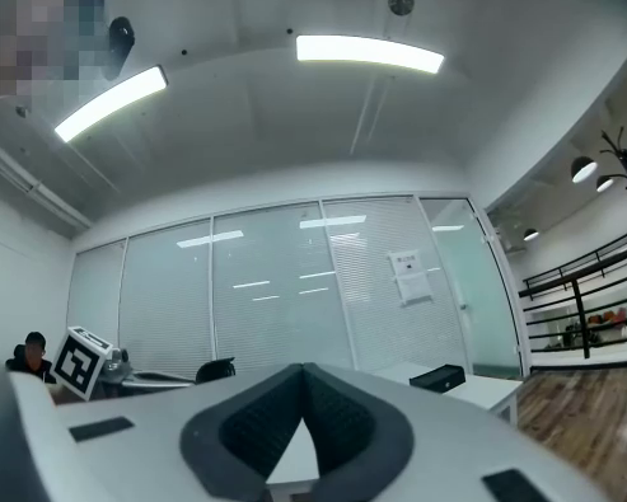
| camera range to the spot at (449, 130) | 8 ft |
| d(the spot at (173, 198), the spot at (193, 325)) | 5 ft |
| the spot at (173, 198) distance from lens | 6 ft |
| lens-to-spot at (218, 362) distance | 3 ft |
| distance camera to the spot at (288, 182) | 7 ft |
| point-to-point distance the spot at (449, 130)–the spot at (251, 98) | 9 ft |
